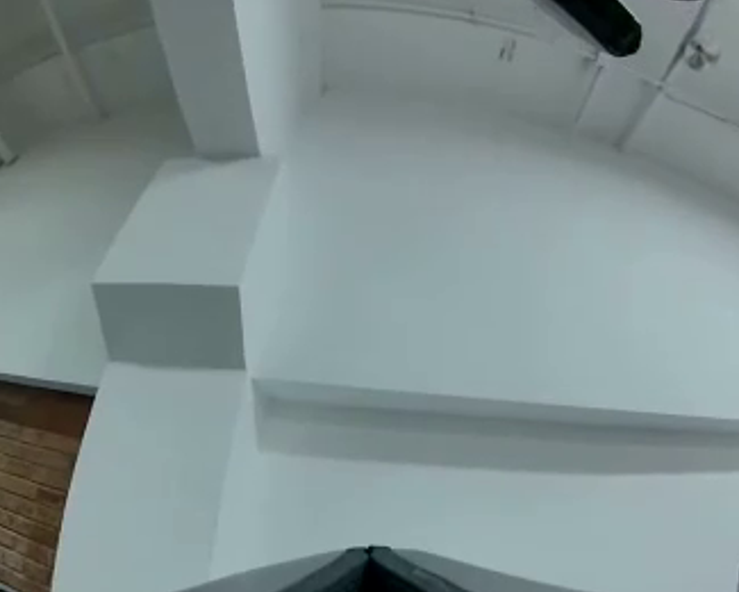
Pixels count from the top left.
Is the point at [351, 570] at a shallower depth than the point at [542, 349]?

Yes

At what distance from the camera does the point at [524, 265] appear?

1046 millimeters

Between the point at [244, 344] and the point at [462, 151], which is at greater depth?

The point at [462, 151]

